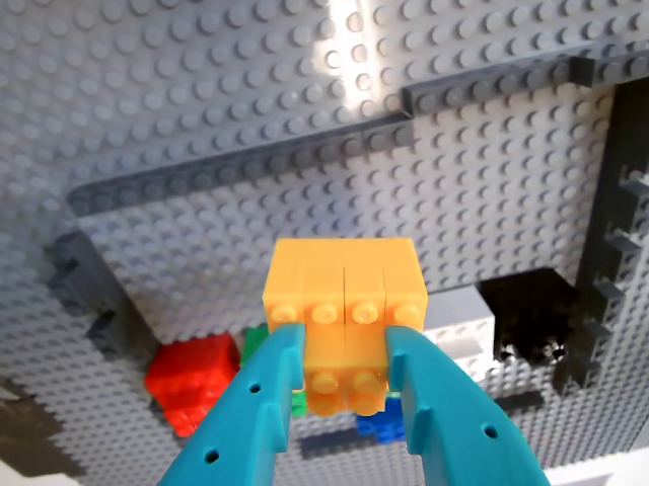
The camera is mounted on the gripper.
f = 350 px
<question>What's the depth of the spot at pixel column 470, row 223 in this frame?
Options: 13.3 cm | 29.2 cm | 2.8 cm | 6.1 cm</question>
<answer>13.3 cm</answer>
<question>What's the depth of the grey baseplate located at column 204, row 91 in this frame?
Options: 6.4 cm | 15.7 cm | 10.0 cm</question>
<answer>10.0 cm</answer>
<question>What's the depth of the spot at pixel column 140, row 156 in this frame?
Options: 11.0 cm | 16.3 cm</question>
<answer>11.0 cm</answer>
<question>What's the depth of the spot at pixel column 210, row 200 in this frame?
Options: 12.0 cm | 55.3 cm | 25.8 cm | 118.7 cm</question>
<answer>12.0 cm</answer>
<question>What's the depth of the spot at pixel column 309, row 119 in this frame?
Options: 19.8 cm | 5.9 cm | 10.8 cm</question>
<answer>10.8 cm</answer>
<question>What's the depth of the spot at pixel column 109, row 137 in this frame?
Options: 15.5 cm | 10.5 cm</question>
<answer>10.5 cm</answer>
